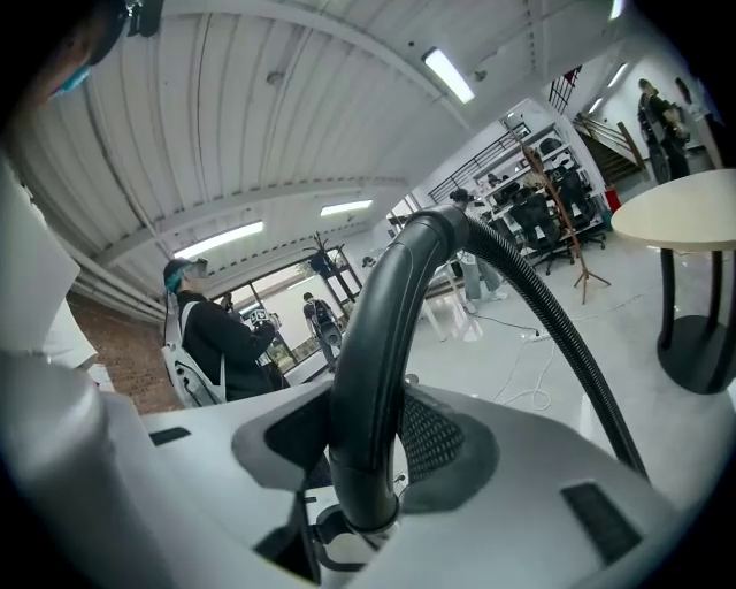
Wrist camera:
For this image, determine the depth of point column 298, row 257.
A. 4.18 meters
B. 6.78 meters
A.
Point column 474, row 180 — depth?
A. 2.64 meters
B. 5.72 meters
A.
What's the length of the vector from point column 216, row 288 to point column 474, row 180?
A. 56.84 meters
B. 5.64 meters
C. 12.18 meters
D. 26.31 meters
B.
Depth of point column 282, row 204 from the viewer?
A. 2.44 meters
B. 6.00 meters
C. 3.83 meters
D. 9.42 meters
A.
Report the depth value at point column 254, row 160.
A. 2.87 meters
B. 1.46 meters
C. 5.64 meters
B.
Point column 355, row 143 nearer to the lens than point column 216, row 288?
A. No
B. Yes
B.
